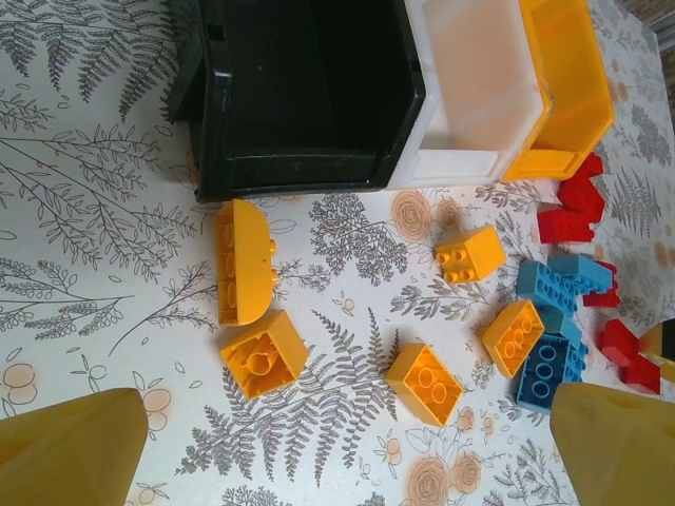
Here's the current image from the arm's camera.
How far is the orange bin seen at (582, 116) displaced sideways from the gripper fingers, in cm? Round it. I'd say 22 centimeters right.
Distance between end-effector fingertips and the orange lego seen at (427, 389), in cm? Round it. 20 centimeters away.
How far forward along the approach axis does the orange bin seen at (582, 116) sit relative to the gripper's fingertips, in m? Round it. 0.33 meters.
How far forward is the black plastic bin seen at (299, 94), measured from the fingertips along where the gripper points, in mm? The black plastic bin seen at (299, 94): 222 millimeters.
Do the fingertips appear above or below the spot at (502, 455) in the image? The fingertips appear above the spot at (502, 455) in the image.
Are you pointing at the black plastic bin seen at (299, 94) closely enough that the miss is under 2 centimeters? no
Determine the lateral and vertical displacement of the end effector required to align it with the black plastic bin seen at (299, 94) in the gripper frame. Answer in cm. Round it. Move 3 centimeters left and 5 centimeters up.
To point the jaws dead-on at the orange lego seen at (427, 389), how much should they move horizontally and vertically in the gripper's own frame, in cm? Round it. Move 6 centimeters right and 13 centimeters down.
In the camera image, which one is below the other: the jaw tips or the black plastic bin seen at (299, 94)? In the camera image, the jaw tips are below the black plastic bin seen at (299, 94).
